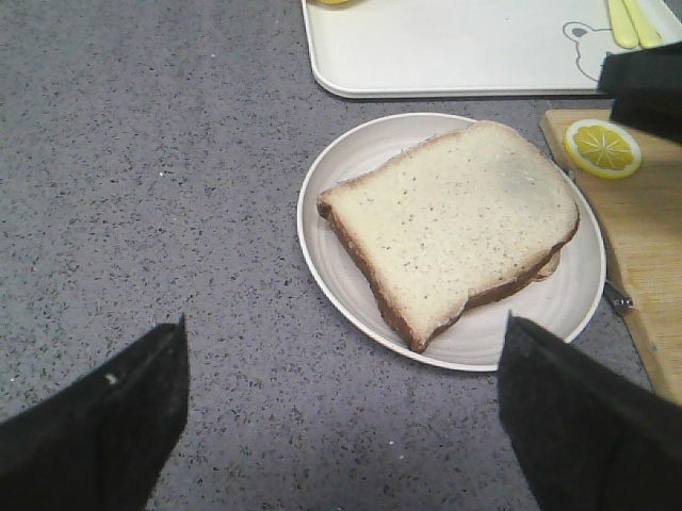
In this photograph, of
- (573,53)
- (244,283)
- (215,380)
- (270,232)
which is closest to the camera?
(215,380)

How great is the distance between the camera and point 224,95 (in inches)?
16.50

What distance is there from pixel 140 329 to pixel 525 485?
0.228 metres

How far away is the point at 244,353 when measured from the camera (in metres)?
0.301

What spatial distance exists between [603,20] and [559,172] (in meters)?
0.287

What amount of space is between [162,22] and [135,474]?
17.89 inches

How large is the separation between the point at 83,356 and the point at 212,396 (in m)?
0.075

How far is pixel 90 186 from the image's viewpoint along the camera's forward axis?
1.164 ft

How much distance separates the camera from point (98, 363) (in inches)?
11.39

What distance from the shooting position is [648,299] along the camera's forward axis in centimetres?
33.5

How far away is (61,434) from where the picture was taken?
68 millimetres

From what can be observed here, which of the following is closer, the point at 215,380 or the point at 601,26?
the point at 215,380

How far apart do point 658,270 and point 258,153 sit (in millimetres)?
286

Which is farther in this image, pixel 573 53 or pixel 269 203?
pixel 573 53

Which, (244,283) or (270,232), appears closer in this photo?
(244,283)

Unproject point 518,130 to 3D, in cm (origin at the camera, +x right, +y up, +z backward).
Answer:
(14.6, 8.4, -43.4)

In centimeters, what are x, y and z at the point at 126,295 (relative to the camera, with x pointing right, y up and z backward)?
(-12.9, -3.8, -31.3)

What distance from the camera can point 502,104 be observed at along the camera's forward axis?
0.449 m

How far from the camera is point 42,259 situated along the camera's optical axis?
32.1cm

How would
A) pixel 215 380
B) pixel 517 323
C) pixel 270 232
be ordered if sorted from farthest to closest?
pixel 270 232
pixel 215 380
pixel 517 323

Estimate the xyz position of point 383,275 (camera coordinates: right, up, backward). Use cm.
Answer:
(2.4, -2.5, -29.8)

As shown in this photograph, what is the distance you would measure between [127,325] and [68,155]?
142 mm

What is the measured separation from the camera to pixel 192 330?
1.002 ft
